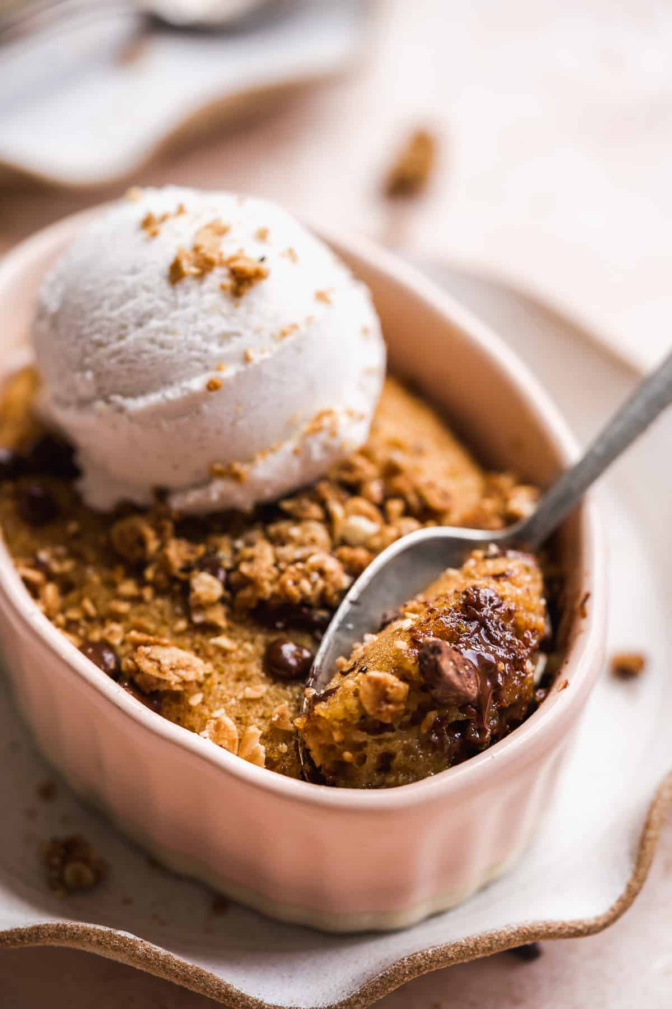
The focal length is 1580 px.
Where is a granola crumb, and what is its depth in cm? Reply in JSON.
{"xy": [166, 668], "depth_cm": 21.3}
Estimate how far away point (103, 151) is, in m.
0.322
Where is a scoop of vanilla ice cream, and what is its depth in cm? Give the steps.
Position in the image: (205, 353)
Endpoints: (36, 320), (381, 383)
Apparent span = sqrt((381 - 36)**2 + (383 - 320)**2) = 351 px
Real span ~ 5.1 cm
Depth = focal length * real span / apparent span = 1580 * 5.1 / 351 = 23.0 cm
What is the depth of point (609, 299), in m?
0.327
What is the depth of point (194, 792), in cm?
20.8
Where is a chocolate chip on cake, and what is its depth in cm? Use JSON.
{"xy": [447, 673], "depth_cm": 19.5}
